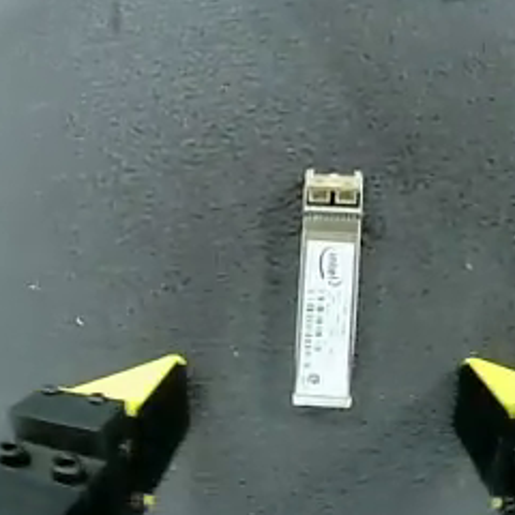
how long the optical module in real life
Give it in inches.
Roughly 2.2 inches at its longest.
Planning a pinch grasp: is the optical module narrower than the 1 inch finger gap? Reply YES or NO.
YES
